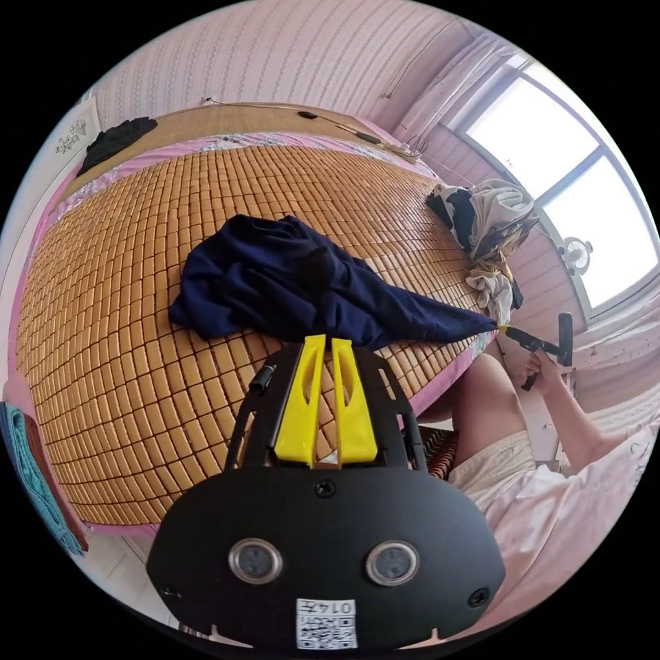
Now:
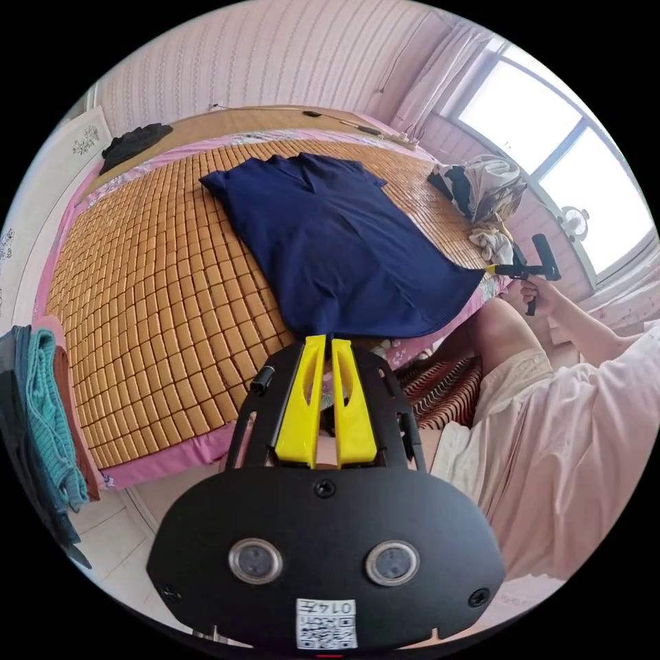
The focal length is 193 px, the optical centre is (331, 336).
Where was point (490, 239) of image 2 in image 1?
[489, 283]
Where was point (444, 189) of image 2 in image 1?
[444, 215]
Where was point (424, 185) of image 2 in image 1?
[421, 208]
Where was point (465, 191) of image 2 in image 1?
[467, 220]
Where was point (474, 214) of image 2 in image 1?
[475, 249]
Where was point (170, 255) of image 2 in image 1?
[105, 319]
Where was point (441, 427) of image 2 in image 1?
hidden
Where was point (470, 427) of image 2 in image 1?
hidden
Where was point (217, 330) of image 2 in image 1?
[150, 429]
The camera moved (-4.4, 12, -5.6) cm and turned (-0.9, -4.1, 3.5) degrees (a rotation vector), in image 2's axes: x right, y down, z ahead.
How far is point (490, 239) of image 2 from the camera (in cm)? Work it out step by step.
Same point in image 1: (489, 283)
Lens distortion: too large to triangulate
Estimated depth ~ 43.0 cm
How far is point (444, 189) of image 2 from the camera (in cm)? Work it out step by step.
Same point in image 1: (444, 215)
Lens distortion: too large to triangulate
Estimated depth ~ 53.5 cm
